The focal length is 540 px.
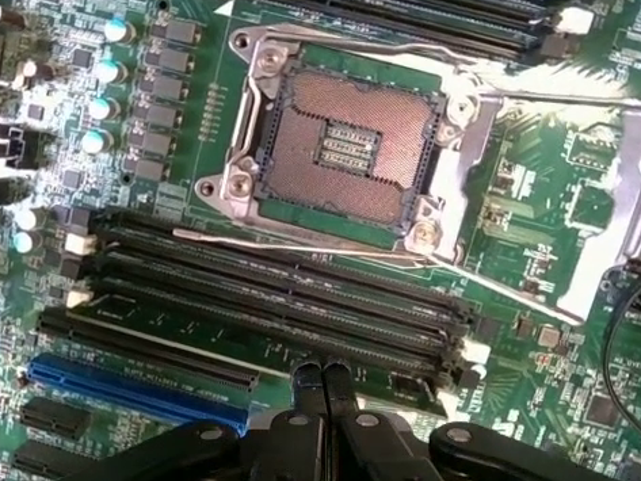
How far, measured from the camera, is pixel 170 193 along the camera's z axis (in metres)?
0.20

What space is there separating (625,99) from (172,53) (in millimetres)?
160

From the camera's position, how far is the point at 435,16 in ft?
0.61

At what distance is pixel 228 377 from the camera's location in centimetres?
20.4

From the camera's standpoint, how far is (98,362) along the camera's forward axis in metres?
0.21

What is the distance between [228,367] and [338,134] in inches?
3.80

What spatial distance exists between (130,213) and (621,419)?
203 mm

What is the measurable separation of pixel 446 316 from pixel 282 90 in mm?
103

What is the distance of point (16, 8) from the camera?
0.19 metres

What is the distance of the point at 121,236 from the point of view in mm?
202

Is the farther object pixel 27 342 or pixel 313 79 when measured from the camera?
pixel 27 342

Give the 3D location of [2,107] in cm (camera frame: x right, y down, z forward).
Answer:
(-12.5, -5.2, 19.8)

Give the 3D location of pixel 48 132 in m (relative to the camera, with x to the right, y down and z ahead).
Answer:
(-0.106, -0.042, 0.199)

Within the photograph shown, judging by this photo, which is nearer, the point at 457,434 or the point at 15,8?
the point at 457,434

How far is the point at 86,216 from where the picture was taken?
184 millimetres

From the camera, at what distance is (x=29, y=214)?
7.72 inches

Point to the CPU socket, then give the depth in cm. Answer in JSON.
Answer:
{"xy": [344, 142], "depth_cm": 19.5}

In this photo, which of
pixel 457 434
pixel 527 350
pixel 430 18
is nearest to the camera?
pixel 457 434
